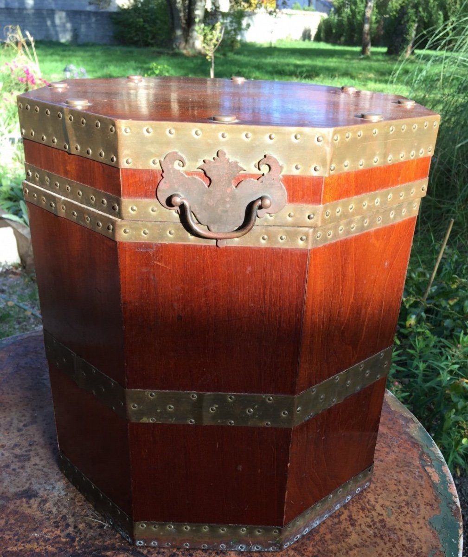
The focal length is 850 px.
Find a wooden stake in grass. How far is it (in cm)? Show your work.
Location: (438, 261)
Endpoints: (423, 301), (452, 218)
Apparent size = √((452 − 423)² + (301 − 218)²) = 88 px
Real size ≈ 14.7 cm
Depth = focal length × real size / apparent size = 850 × 14.7 / 88 = 142.0 cm
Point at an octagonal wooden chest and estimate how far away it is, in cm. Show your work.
Location: (221, 293)
Endpoints: (211, 547), (228, 82)
Apparent size = √((228 − 211)² + (547 − 82)²) = 465 px
Real size ≈ 47.0 cm
Depth = focal length × real size / apparent size = 850 × 47.0 / 465 = 85.9 cm
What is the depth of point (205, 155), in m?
0.77
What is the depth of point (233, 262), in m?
0.81
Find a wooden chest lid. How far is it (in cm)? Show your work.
Location: (228, 123)
Endpoints: (21, 113), (435, 133)
Apparent size = √((435 − 21)² + (133 − 113)²) = 414 px
Real size ≈ 39.9 cm
Depth = focal length × real size / apparent size = 850 × 39.9 / 414 = 81.9 cm
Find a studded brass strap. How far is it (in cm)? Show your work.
Location: (216, 401)
Endpoints: (49, 362), (383, 376)
Apparent size = √((383 − 49)² + (376 − 362)²) = 334 px
Real size ≈ 34.5 cm
Depth = focal length × real size / apparent size = 850 × 34.5 / 334 = 87.8 cm
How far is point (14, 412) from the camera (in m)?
1.12
